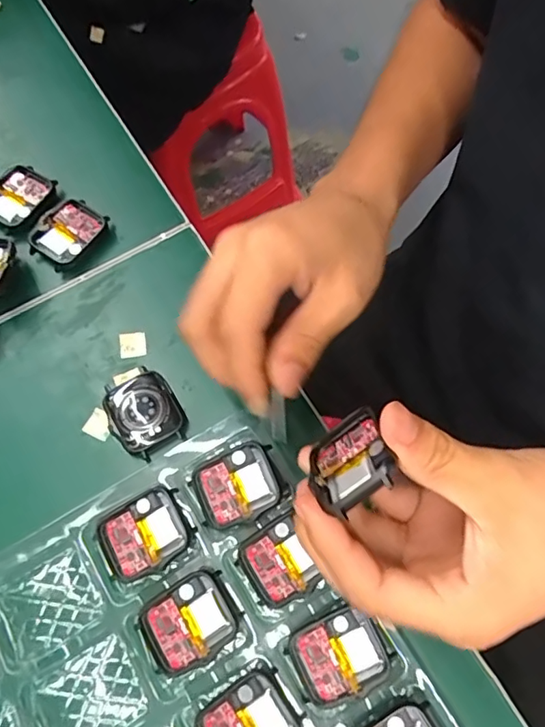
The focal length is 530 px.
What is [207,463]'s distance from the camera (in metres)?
0.287

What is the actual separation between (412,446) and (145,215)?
1.304 ft

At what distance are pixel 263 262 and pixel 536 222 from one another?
0.172 metres

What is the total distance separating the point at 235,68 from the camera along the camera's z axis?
34.32 inches

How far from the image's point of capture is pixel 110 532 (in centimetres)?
27.5

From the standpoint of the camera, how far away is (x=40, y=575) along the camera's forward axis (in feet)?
0.908

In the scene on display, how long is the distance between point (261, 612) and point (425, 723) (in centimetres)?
9.2

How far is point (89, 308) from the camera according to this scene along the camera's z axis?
1.087 feet

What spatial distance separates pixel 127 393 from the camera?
0.302 meters

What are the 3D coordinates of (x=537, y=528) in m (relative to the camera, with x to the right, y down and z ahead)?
(0.100, 0.063, 0.197)

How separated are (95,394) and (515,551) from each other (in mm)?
234

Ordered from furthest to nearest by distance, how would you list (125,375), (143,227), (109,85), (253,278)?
(109,85)
(143,227)
(125,375)
(253,278)

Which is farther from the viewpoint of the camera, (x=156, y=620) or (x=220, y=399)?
(x=220, y=399)

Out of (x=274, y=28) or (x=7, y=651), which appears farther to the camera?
(x=274, y=28)

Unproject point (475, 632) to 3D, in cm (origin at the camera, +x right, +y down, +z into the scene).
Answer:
(7.6, 10.0, 19.3)

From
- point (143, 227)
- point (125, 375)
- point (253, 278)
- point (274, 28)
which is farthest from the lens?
point (274, 28)

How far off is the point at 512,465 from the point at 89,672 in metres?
0.222

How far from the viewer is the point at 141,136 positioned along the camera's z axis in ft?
2.521

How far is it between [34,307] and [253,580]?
21.2 centimetres

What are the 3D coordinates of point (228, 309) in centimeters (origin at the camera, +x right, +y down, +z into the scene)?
(-2.0, -2.4, 24.2)

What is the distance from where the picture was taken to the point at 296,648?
25.8 centimetres

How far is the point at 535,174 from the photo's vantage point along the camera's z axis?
0.959 feet

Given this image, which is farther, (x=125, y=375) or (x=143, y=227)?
(x=143, y=227)
